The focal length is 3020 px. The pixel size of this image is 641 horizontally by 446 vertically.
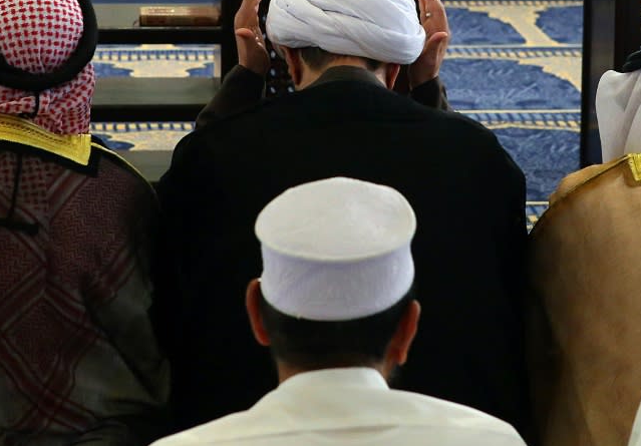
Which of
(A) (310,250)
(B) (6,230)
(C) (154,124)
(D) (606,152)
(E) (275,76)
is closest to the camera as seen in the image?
(A) (310,250)

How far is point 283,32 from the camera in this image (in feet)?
16.8

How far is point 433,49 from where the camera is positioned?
5510 millimetres

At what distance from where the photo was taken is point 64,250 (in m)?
4.55

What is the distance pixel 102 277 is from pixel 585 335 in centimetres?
78

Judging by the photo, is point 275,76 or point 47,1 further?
point 275,76

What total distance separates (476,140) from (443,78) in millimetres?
8083

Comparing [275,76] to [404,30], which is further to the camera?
[275,76]

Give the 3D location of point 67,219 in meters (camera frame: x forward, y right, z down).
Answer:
(4.57, -0.38, 0.00)

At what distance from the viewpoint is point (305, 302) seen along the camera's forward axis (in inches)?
118

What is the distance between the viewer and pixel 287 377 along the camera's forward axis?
119 inches

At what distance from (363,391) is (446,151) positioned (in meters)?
1.80

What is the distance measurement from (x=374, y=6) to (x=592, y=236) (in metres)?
0.57

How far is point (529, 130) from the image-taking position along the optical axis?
445 inches

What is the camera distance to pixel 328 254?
3002 mm

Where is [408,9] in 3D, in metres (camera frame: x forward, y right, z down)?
(5.21, 0.15, -0.37)

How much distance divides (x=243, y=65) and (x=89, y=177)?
0.84 m

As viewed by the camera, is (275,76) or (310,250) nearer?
(310,250)

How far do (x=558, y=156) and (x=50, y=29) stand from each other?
6.29 m

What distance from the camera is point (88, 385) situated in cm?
462

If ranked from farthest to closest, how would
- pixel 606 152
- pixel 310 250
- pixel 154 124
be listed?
pixel 154 124 → pixel 606 152 → pixel 310 250

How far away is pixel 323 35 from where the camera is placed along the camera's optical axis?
501 cm

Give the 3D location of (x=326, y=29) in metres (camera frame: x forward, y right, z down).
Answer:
(5.00, 0.01, -0.32)
